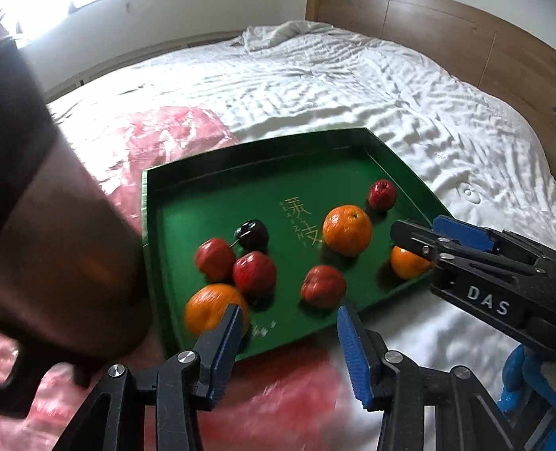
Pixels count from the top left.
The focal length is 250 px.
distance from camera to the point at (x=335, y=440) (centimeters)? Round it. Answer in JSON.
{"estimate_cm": 10}

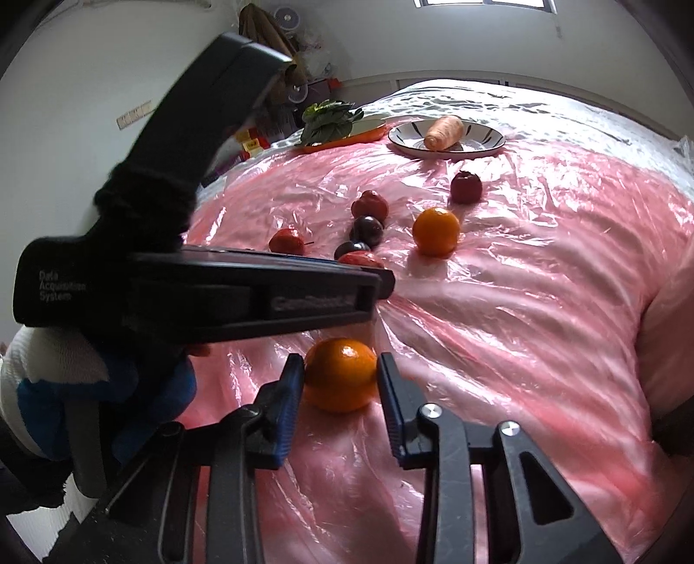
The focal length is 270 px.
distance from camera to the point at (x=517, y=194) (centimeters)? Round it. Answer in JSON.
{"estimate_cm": 20}

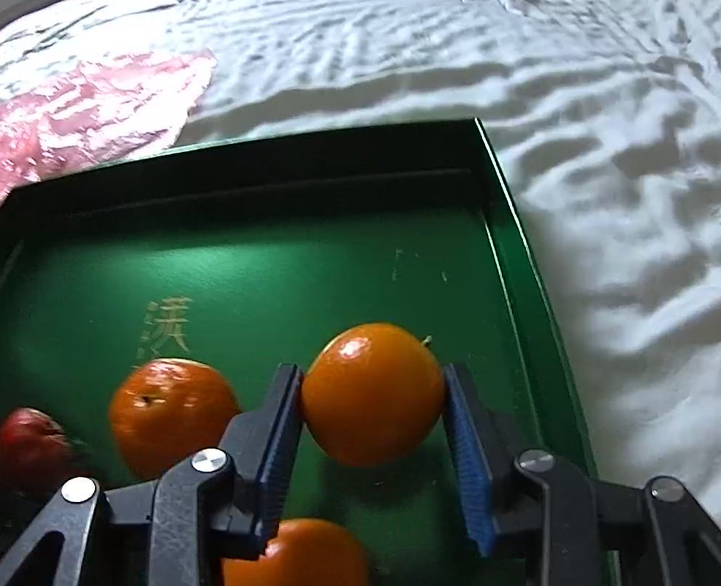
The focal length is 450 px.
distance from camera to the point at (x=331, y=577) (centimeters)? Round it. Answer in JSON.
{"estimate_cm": 9}

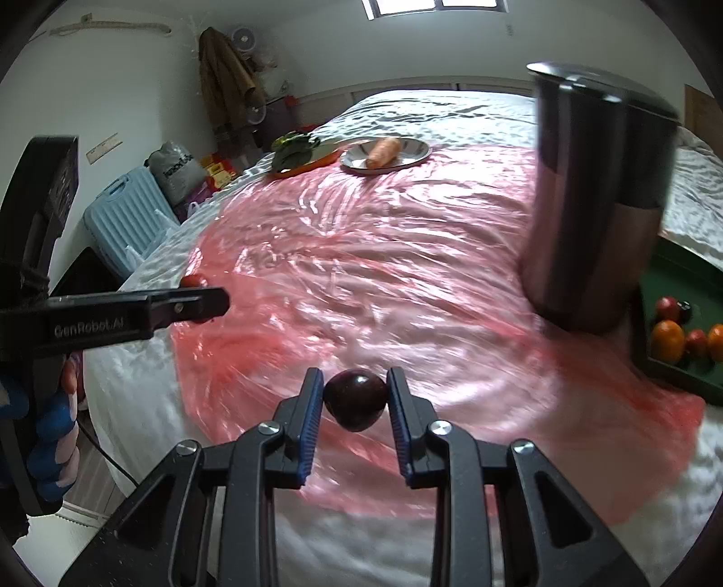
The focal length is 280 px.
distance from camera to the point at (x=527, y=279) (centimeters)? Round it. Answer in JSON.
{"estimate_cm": 25}

